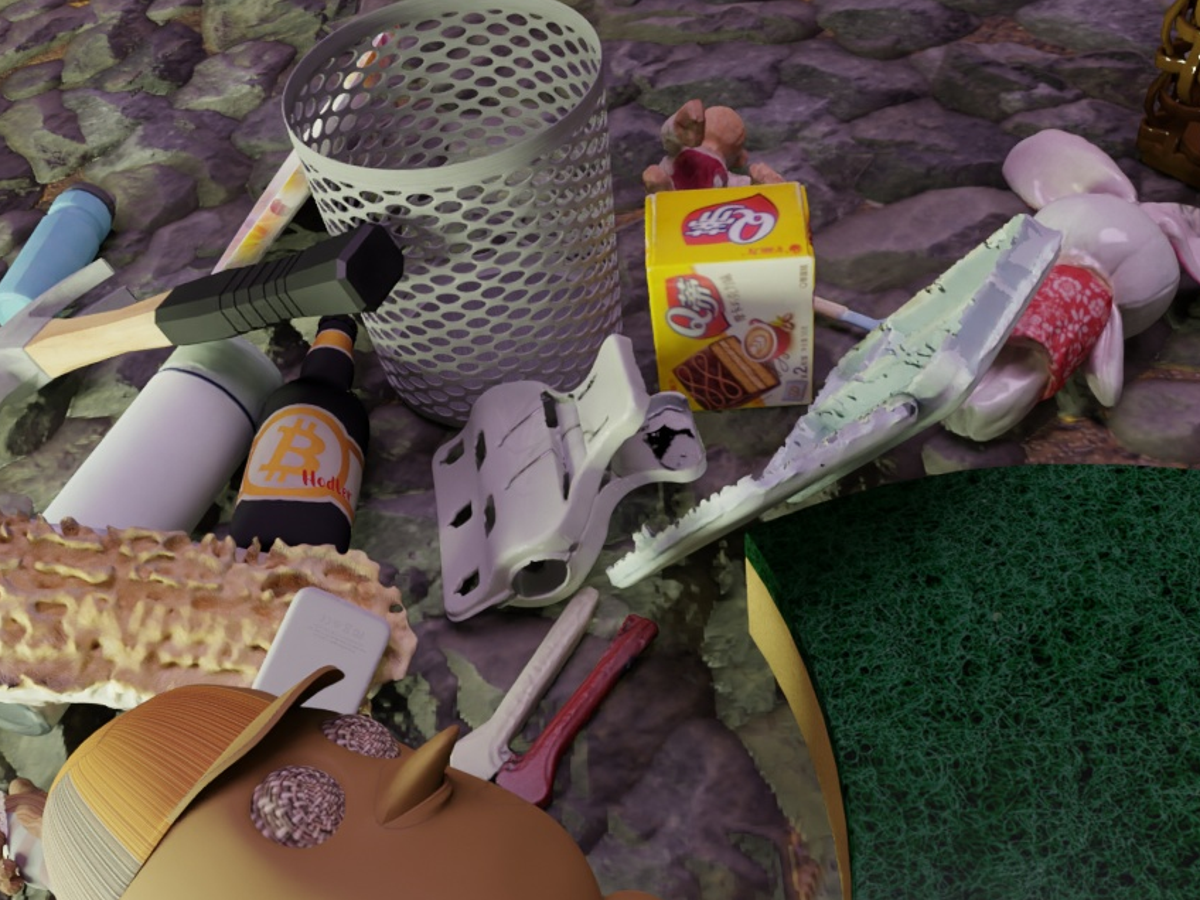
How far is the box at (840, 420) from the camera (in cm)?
55.8
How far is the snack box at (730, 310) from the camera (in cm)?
68.2
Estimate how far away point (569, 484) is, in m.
0.607
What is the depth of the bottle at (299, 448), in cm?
69.1
